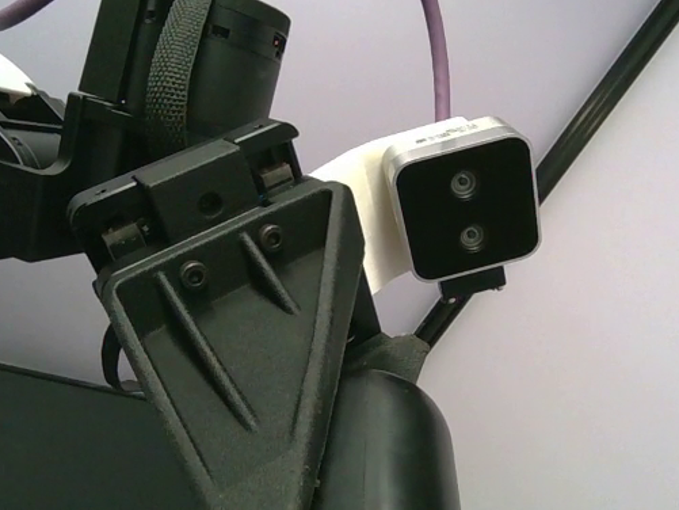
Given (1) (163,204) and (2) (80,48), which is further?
(2) (80,48)

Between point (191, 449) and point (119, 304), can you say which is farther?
point (119, 304)

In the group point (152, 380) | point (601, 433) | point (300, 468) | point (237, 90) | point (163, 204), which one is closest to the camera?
point (300, 468)

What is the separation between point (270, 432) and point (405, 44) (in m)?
0.687

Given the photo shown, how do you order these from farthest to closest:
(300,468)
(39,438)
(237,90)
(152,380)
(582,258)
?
(582,258)
(39,438)
(237,90)
(152,380)
(300,468)

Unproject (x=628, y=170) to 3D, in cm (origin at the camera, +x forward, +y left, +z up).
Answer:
(82.6, -40.4, 11.8)

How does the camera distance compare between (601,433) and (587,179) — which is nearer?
(601,433)

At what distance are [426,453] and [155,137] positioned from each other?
0.517 ft

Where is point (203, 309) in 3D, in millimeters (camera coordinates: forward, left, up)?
(134, 31, -13)

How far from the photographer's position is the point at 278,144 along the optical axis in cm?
17.6

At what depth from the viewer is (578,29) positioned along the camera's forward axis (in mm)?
827

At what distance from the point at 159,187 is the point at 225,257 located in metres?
0.034

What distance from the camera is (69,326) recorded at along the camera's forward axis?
0.721 m

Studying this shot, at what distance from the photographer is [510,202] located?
181mm

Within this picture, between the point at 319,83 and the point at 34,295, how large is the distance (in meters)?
0.419

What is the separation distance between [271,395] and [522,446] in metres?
0.762

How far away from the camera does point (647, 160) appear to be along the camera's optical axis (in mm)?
810

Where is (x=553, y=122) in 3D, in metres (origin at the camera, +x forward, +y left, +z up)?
(0.888, -0.321, 0.198)

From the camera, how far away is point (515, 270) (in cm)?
90.9

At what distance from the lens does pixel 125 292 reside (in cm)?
12.8

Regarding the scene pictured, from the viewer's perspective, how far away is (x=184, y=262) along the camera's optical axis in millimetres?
136

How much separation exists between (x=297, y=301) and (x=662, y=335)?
70.6 centimetres

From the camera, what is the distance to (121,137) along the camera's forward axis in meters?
0.219
